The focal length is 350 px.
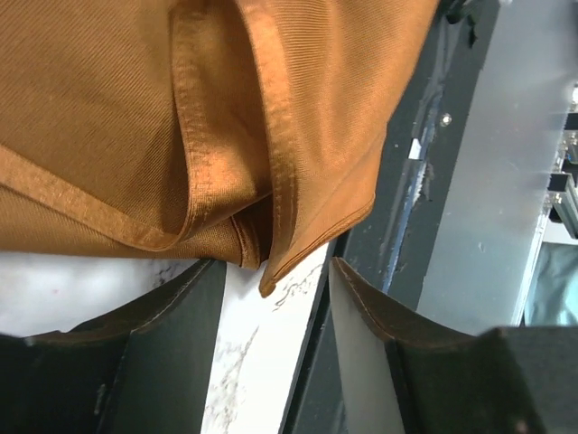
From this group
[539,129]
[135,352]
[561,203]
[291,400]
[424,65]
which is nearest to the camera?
[135,352]

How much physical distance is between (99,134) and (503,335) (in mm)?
112

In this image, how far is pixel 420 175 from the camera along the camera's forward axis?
0.909 feet

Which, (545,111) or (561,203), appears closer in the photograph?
(545,111)

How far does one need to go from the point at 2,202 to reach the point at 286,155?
7.8 cm

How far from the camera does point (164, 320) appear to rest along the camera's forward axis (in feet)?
0.265

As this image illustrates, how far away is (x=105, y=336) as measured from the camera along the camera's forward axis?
2.60 inches

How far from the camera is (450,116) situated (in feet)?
0.972

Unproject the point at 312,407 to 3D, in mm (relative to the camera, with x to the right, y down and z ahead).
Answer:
(14, 124, 235)

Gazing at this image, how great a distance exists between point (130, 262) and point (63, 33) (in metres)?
0.078

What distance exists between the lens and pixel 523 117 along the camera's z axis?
440 mm

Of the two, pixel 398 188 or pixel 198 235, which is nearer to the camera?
pixel 198 235

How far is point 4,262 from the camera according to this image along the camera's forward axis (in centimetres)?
10.8

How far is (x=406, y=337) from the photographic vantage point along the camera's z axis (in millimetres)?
67

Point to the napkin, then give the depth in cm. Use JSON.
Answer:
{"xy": [226, 117], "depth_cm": 11.5}

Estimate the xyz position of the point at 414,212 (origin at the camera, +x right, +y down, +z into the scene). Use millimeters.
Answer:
(98, -7, 281)

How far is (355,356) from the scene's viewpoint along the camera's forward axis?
7.9cm

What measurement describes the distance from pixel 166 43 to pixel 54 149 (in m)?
0.046
